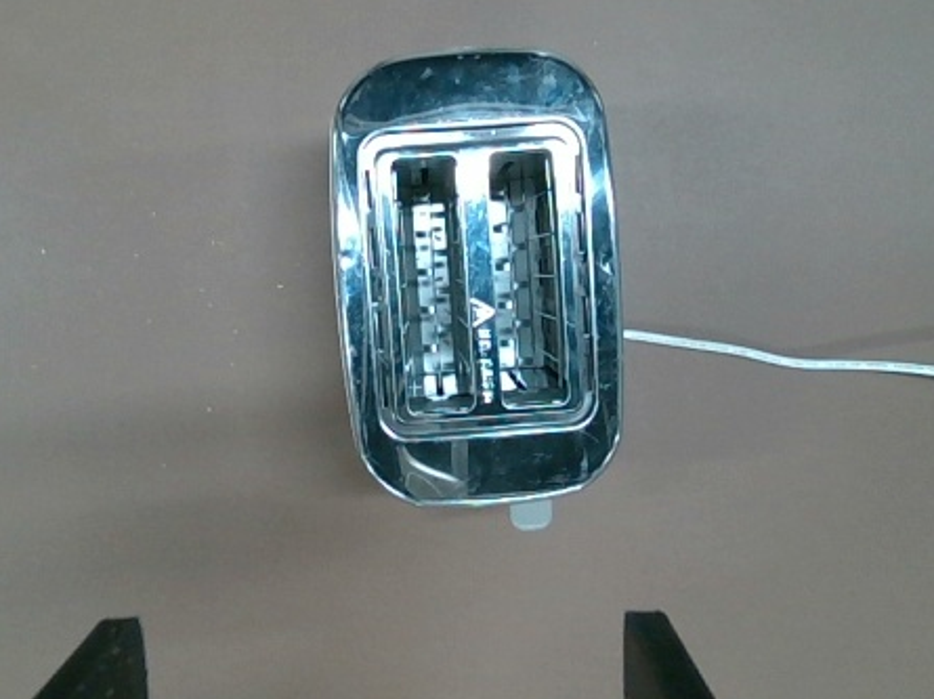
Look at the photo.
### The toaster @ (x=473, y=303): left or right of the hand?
right

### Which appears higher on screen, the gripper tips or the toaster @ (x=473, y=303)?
the toaster @ (x=473, y=303)

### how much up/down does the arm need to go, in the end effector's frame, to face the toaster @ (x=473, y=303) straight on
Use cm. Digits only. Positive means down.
-4.3

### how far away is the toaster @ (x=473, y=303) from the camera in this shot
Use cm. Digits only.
44.4

